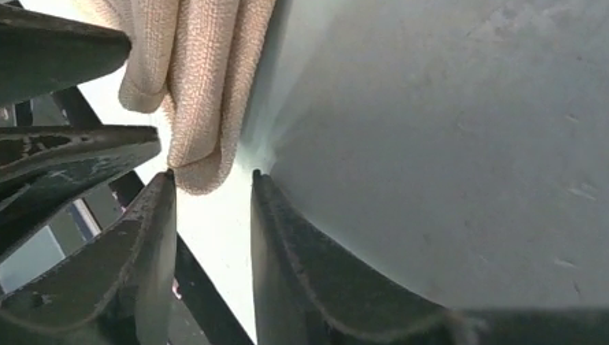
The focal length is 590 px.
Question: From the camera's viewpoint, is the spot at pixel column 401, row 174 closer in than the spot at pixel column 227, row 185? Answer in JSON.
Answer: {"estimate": true}

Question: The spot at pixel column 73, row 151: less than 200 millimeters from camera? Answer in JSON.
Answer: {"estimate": true}

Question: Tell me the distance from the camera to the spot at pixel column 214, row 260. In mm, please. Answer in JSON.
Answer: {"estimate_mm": 194}

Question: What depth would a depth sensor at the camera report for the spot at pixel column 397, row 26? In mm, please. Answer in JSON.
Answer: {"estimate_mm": 102}

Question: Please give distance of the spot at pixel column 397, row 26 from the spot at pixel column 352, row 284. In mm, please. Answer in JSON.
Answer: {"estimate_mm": 45}

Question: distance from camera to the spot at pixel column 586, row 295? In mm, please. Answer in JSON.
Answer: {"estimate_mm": 96}

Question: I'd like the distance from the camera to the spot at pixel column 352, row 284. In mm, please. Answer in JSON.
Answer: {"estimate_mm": 84}

